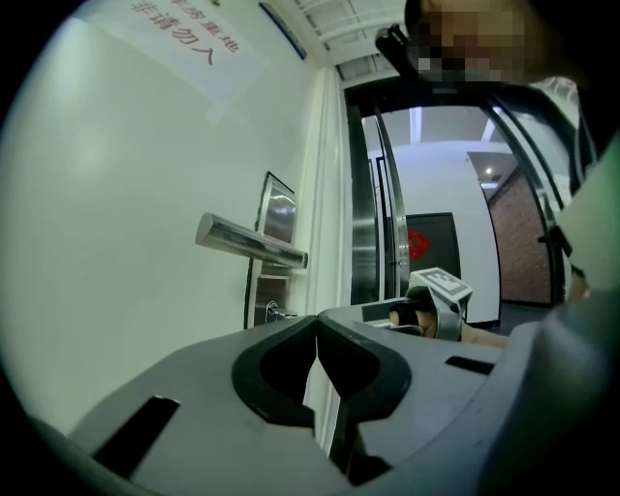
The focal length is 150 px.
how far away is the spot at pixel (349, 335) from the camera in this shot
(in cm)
Roughly 7.4 centimetres from the viewpoint.
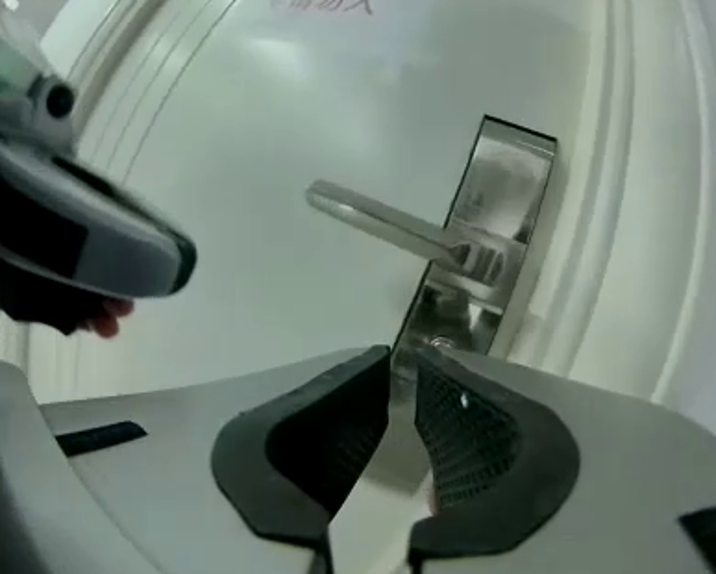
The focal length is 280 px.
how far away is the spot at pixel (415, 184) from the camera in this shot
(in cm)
Roughly 21.9 centimetres from the viewpoint.
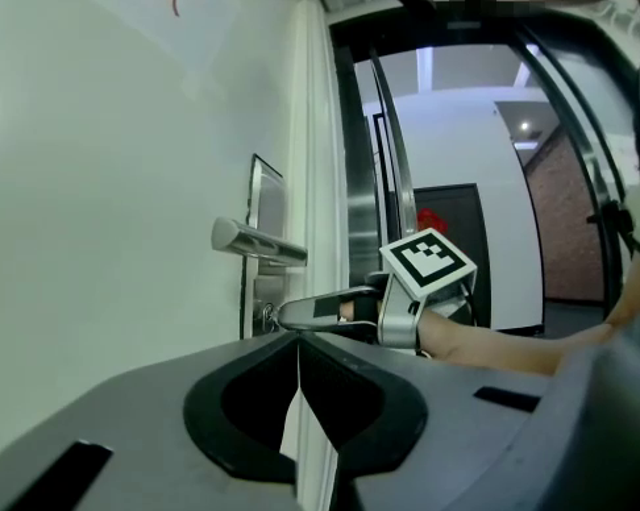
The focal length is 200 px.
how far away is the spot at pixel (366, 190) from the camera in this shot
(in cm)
Roughly 70.6 centimetres from the viewpoint.
